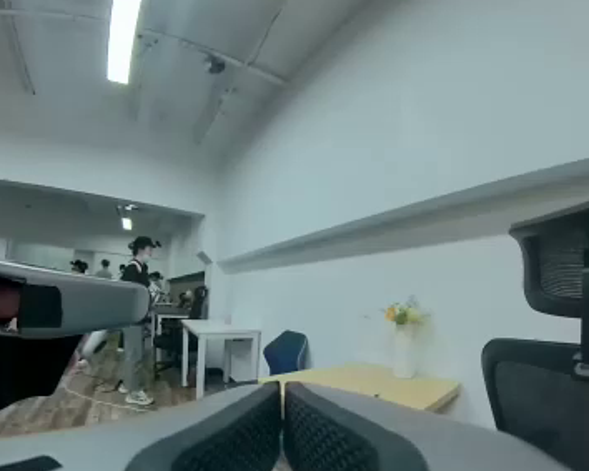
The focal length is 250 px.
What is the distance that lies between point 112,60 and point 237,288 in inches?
103.73

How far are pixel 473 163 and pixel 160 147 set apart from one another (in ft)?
11.561

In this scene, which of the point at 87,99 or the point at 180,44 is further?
the point at 87,99

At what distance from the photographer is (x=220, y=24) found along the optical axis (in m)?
1.751

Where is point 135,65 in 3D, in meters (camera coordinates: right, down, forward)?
(-1.619, -1.800, 2.089)

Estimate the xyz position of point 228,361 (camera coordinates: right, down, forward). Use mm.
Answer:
(-758, 1465, 2647)

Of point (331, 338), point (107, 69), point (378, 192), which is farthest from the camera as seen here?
point (107, 69)

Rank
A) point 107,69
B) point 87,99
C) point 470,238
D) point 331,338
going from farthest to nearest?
point 87,99
point 107,69
point 331,338
point 470,238

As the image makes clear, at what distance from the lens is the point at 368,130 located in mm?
1358

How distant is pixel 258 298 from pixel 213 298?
99.4 centimetres

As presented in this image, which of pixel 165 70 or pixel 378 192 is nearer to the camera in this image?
pixel 378 192

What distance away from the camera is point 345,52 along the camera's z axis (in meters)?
1.654

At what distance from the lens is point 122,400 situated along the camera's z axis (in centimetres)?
178.1

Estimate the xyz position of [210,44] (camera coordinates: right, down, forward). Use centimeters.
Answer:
(-73.6, -174.8, 192.9)

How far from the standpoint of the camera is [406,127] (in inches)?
45.08

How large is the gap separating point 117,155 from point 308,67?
8.351 ft

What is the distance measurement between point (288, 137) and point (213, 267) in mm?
1939

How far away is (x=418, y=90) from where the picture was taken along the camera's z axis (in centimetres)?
110.6

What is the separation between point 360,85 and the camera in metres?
1.467

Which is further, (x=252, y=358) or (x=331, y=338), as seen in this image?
(x=252, y=358)

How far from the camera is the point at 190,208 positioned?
322.8 cm

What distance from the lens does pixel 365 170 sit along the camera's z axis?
4.371ft

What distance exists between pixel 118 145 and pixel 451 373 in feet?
12.931
